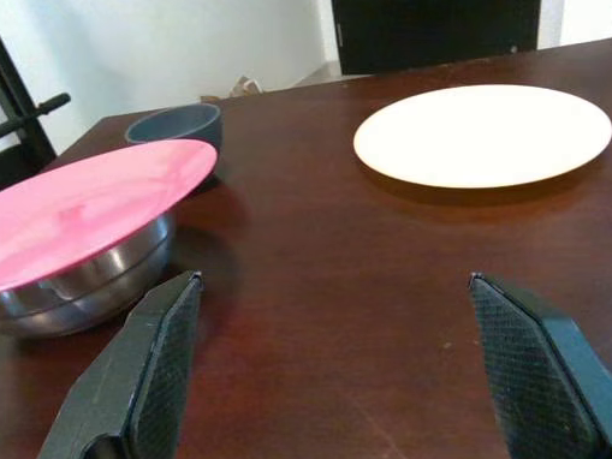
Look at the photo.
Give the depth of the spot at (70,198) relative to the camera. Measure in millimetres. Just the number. 373
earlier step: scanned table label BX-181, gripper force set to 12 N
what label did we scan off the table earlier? BX-181
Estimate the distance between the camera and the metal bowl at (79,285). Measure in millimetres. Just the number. 263
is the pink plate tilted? yes, it's tilted
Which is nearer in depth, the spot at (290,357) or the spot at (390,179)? spot at (290,357)
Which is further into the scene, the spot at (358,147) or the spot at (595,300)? spot at (358,147)
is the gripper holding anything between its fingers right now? No, there's nothing between the fingers.
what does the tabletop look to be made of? dark, polished wood
